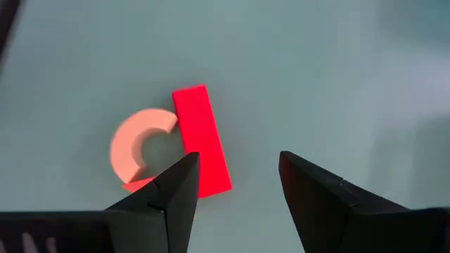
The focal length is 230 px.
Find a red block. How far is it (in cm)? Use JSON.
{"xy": [191, 98], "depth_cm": 18.7}
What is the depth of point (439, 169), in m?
0.214
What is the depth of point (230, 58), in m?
0.211
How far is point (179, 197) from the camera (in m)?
0.069
